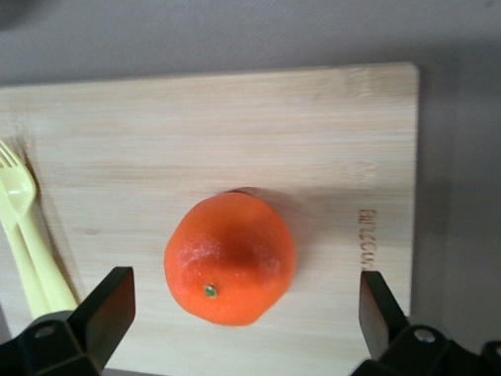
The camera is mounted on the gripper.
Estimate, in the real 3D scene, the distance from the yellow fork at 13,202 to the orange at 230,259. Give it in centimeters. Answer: ~18.4 cm
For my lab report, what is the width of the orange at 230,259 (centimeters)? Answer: ~7.4 cm
